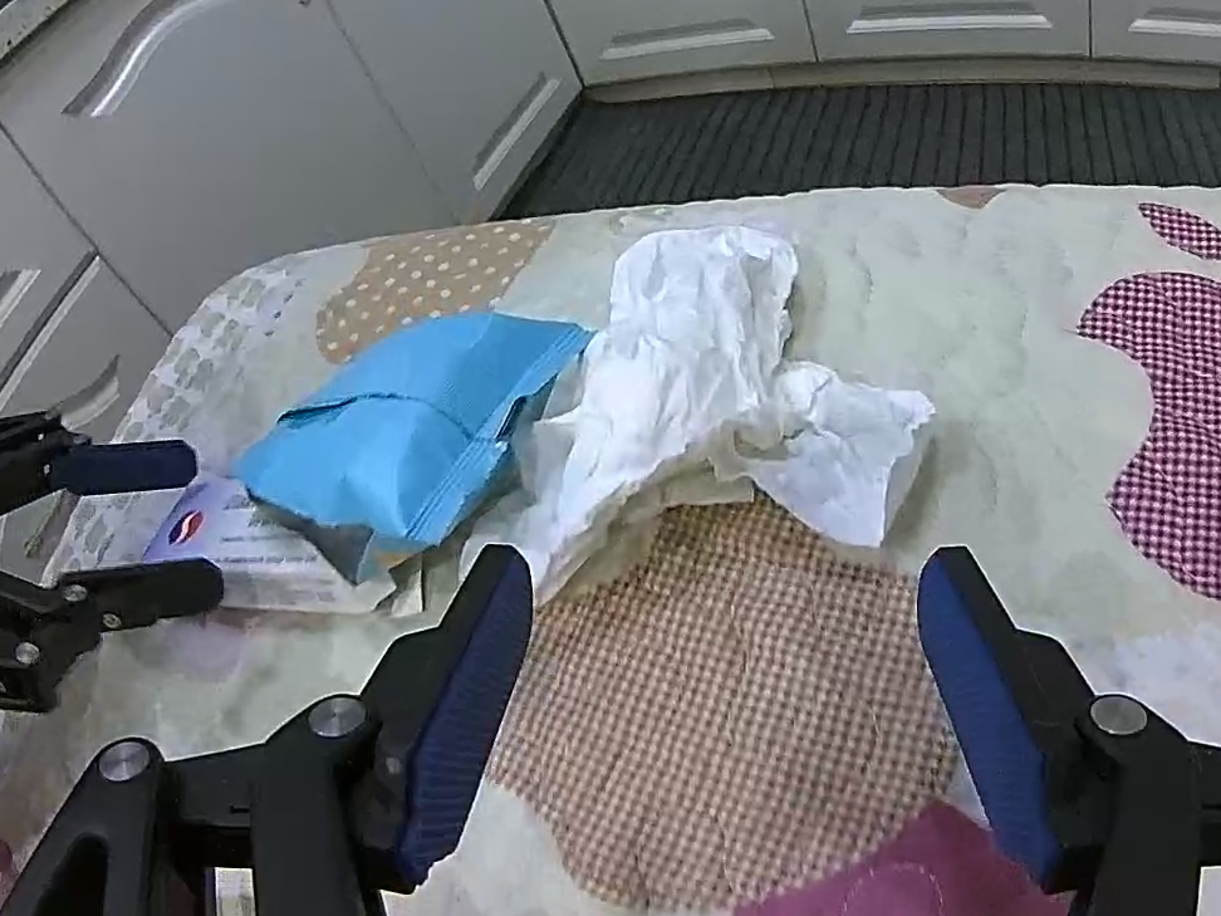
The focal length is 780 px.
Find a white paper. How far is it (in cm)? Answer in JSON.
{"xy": [689, 390], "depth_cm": 18.6}
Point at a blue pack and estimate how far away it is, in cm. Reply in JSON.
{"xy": [402, 441], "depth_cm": 17.2}
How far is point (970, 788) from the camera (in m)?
0.141
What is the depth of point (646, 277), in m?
0.224
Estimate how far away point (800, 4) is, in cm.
115.1
